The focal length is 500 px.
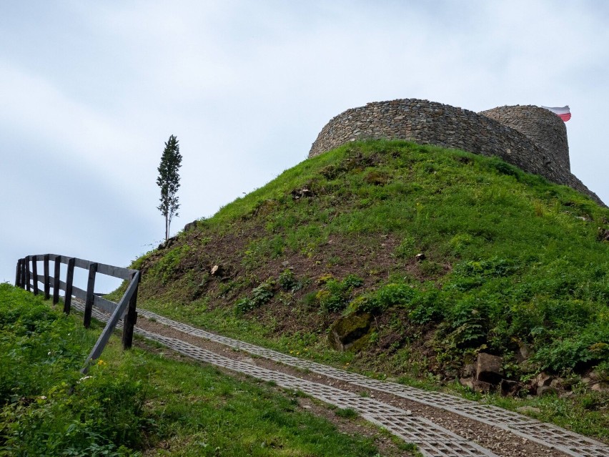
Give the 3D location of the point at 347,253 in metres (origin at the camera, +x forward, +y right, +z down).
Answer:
(13.23, 1.15, 0.66)

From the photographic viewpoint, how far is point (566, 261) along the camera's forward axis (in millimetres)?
10445

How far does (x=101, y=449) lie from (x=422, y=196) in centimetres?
1351

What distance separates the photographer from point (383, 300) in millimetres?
9820

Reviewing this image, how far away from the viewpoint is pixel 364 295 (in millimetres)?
10469

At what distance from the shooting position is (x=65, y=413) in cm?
370

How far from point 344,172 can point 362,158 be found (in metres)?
1.18

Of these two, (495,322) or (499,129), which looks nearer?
(495,322)

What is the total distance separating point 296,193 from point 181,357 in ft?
36.7

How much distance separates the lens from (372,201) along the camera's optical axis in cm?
1616

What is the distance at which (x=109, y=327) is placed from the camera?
5.54m

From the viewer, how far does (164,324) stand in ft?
37.4

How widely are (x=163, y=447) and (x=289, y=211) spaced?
13.3 m

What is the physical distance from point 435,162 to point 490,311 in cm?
1074

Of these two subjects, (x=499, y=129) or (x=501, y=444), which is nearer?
(x=501, y=444)

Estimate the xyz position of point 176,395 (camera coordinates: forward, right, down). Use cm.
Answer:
(502, -129, 168)

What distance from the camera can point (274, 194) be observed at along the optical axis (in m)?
19.2

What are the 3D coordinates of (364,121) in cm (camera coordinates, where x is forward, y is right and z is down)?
(2225, 266, -478)

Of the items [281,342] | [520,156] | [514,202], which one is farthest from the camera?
[520,156]

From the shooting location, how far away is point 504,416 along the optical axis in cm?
611

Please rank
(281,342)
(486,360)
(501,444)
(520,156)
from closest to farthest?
(501,444), (486,360), (281,342), (520,156)

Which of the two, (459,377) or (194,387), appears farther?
(459,377)

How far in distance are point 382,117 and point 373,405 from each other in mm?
17432
